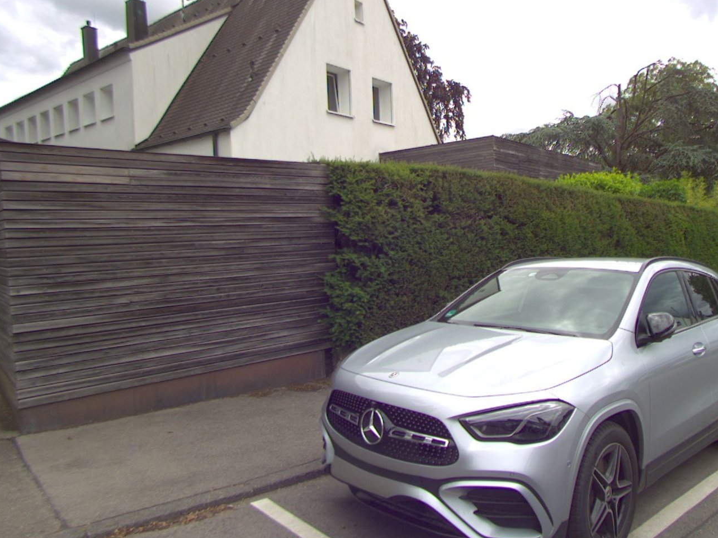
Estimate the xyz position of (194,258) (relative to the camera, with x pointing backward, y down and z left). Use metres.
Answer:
(-5.47, -0.09, 1.58)

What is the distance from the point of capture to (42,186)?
4687 mm

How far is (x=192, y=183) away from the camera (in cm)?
544

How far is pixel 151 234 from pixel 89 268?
584mm

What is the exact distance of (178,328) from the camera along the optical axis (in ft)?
17.8

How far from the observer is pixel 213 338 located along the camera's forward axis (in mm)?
5608

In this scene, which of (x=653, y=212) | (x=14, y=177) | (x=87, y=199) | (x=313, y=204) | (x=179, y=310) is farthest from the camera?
(x=653, y=212)

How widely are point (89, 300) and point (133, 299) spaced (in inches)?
14.5

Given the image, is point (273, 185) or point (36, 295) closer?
point (36, 295)

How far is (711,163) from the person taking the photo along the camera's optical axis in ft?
75.9

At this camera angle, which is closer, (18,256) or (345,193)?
(18,256)

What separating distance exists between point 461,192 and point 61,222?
460 centimetres

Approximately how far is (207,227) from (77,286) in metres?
1.27

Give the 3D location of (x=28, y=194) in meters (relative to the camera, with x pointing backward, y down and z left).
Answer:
(-4.63, -0.58, 2.65)

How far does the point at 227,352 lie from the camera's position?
5685 millimetres

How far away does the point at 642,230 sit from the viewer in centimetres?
1029

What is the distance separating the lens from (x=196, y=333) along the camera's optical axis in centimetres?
552

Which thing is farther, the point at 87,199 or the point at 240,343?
the point at 240,343

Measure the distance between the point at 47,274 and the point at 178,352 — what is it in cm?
131

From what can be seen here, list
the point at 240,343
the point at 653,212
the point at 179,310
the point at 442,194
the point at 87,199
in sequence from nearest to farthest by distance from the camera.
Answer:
the point at 87,199, the point at 179,310, the point at 240,343, the point at 442,194, the point at 653,212

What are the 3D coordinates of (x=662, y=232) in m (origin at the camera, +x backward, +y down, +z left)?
(-10.78, -0.70, -6.08)

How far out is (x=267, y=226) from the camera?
598 cm

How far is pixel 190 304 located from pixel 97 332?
2.74ft
